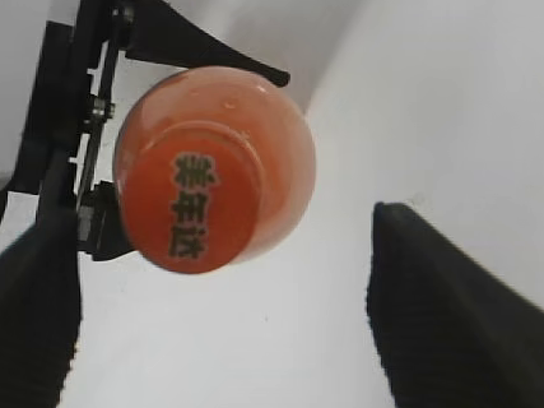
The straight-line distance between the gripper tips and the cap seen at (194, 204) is 2 centimetres.
